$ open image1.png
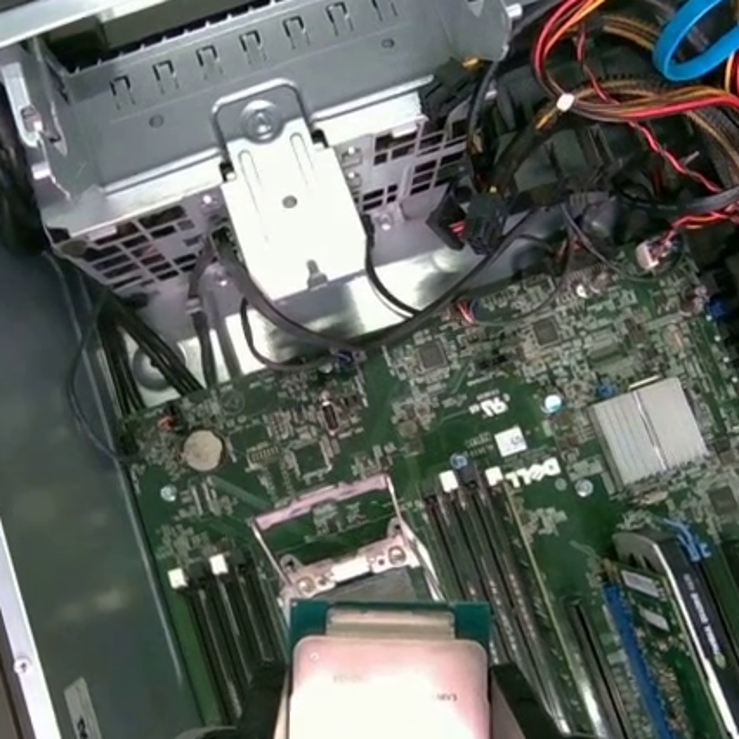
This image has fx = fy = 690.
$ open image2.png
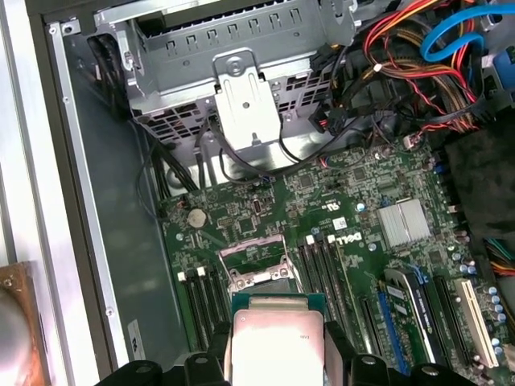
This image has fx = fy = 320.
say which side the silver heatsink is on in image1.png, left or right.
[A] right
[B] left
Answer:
[A]
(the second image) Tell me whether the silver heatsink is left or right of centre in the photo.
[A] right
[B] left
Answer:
[A]
